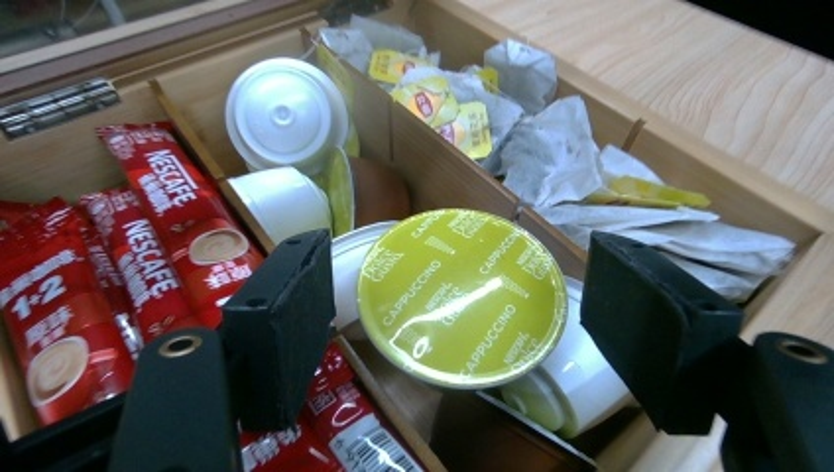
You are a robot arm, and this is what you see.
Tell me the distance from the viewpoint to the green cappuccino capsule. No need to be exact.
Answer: I'd say 105 millimeters.
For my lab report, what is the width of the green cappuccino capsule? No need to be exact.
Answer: Approximately 51 millimeters.
